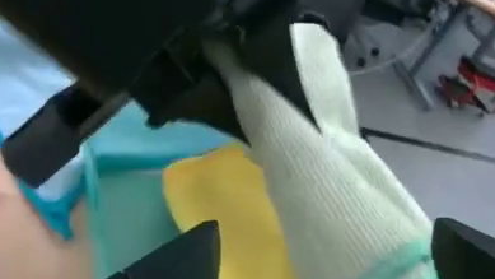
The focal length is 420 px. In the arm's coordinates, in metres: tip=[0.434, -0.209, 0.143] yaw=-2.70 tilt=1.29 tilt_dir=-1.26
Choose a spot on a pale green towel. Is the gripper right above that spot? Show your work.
Pale green towel: pixel (335, 207)
Where the gripper would land: below the picture
Gap right in the picture: about 0.012 m
Gap up in the picture: about 0.025 m
Picture right, in the arm's axes = (cos(yaw), sin(yaw)) = (cos(-2.70), sin(-2.70)) = (-0.904, -0.427)
Picture up, in the arm's axes = (-sin(yaw), cos(yaw)) = (0.427, -0.904)
Move = gap right * picture right + gap up * picture up = 0.012 * (-0.904, -0.427) + 0.025 * (0.427, -0.904) = (0.000, -0.028) m
Goal = tip + move = (0.434, -0.209) + (0.000, -0.028) = (0.434, -0.237) m
Distance to move = sqrt(0.000^2 + (-0.028)^2) = 0.028 m
Lined up (within 0.02 m)? 0.028 >= 0.02, so no
